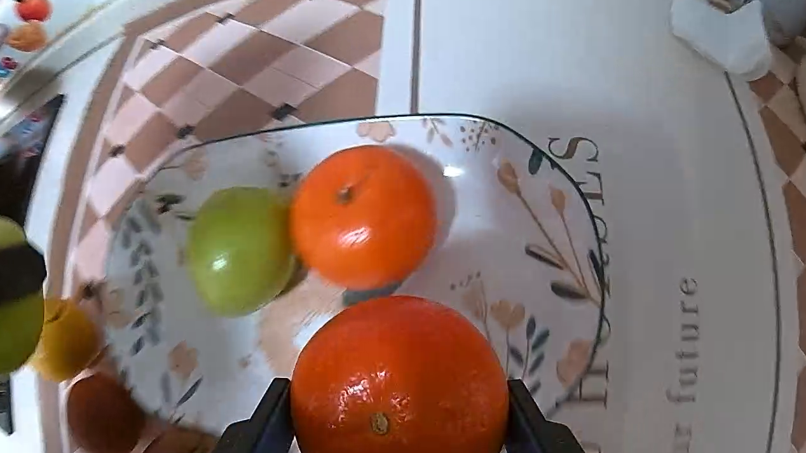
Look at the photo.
Versus the small green apple, is the tangerine further right or further left in the image? -> right
is the tangerine narrow enough for a gripper opening of 110 millimetres? -> yes
